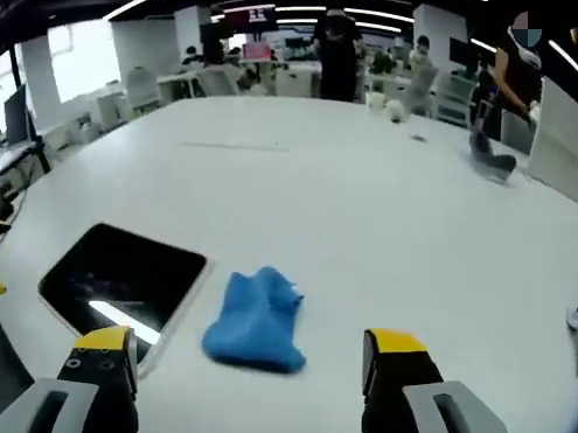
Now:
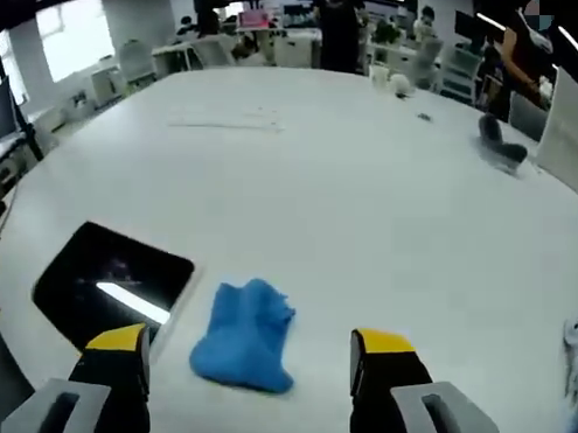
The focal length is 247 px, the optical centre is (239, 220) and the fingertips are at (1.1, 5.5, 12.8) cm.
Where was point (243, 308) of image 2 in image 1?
[254, 293]
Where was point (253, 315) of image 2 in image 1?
[264, 300]
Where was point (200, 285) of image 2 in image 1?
[212, 276]
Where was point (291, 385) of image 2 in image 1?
[303, 363]
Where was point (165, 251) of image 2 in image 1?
[177, 247]
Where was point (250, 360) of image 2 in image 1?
[261, 339]
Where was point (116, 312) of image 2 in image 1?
[124, 302]
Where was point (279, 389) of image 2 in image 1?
[291, 366]
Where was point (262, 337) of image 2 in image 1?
[272, 319]
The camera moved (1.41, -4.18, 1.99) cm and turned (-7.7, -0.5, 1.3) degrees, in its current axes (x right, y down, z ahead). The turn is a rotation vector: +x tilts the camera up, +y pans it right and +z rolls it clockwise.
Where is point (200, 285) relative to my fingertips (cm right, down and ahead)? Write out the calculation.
Same point in image 1: (212, 276)
Lens distortion: small
Corrected for the turn = (212, 276) rotated by (7.7, 0.5, -1.3) degrees = (216, 242)
Disparity in y = 242 - 285 = -43 px
Pixels from centre = 242 - 220 = 22 px
Depth = (focal length * move down - pixels from centre * move ahead) / disparity = (247 * (-4.18) - 22 * 1.99) / (-43) = (-1032.46 - 43.78) / (-43) = -1076.24 / (-43) = 25.0 cm
Right of the camera: about -4.1 cm
Down from the camera: about 6.7 cm
Offset = (right, down, depth) - fingertips = (-4.1, 6.7, 25.0) - (1.1, 5.5, 12.8) = (-5.2, 1.2, 12.2) cm
Would closing now pinch that exact spot? no
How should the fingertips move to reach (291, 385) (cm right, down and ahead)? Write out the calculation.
Same point in image 1: (303, 363)
Lens distortion: too large to triangulate
Depth by eye: about 16.1 cm
Right of the camera: about 4.1 cm
Down from the camera: about 13.1 cm
Offset = (right, down, depth) - fingertips = (4.1, 13.1, 16.1) - (1.1, 5.5, 12.8) = (3.0, 7.6, 3.3) cm
Would closing now pinch that exact spot? no
